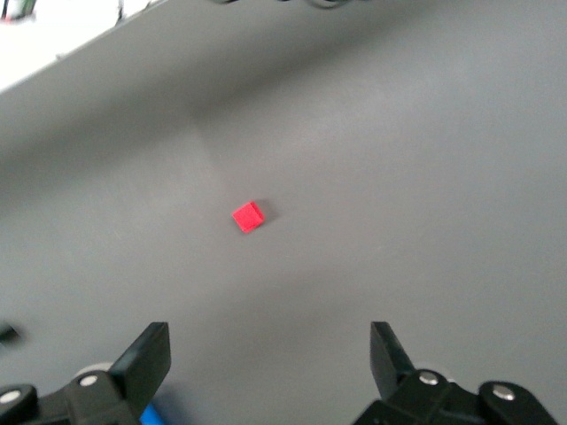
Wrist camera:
Give the depth of point (544, 138) relative to the camera. Measure in centimeters. -> Estimated at 55 cm.
Point (519, 77) further away than point (82, 331)? -> no
how far is point (14, 255) from point (519, 77) in real life
Measure in centimeters. -> Roughly 93 cm.
Depth reading at point (62, 104)? Measure in centimeters. -> 59 cm or so.
Is point (14, 255) less than 30 cm from the camera? -> no
Give the depth of point (261, 319) relative to the camera. Measure in centimeters. -> Maybe 61 cm.
Estimate the distance between the camera and point (7, 106). Measure in centimeters. -> I'd say 60 cm.
